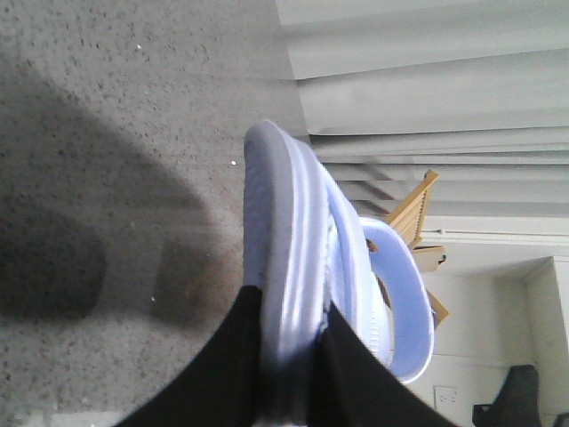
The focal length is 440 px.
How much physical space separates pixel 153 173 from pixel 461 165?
919 mm

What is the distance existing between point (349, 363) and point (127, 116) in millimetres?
227

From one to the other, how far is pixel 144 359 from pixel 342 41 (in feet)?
1.918

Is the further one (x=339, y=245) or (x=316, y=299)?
(x=339, y=245)

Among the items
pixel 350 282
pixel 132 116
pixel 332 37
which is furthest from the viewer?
pixel 332 37

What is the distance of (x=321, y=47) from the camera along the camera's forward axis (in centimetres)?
72.4

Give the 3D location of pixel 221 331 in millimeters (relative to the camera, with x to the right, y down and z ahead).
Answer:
(-13, 27, 89)

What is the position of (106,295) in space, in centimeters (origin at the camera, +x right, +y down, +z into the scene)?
(-9.9, 5.6, 24.6)

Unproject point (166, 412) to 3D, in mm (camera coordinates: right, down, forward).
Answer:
(-17, 31, 63)

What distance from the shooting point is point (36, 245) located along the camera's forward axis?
195 millimetres

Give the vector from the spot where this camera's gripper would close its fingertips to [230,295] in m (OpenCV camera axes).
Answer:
(-0.056, 0.070, 0.337)

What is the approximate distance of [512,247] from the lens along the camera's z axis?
149.6cm

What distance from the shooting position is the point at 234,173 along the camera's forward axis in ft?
1.509

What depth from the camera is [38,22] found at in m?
0.196

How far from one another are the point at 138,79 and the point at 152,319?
0.157m

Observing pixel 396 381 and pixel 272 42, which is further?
pixel 272 42

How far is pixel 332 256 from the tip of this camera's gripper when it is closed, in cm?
3.8

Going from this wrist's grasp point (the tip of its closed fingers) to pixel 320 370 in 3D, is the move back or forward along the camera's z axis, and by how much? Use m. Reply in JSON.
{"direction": "back", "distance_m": 0.031}

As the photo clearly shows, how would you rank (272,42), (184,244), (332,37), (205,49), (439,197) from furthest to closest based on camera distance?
1. (439,197)
2. (332,37)
3. (272,42)
4. (205,49)
5. (184,244)

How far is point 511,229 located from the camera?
1347 mm

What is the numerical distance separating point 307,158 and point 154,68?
0.693ft

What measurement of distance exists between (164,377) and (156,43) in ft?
0.762

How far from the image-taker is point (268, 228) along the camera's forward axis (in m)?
0.109

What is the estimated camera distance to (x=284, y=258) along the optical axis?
0.098 meters

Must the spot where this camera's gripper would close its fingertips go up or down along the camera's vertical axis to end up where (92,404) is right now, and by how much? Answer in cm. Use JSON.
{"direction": "down", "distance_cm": 7.8}

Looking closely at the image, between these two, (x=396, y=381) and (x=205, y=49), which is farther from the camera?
(x=205, y=49)

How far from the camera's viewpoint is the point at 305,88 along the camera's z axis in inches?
32.79
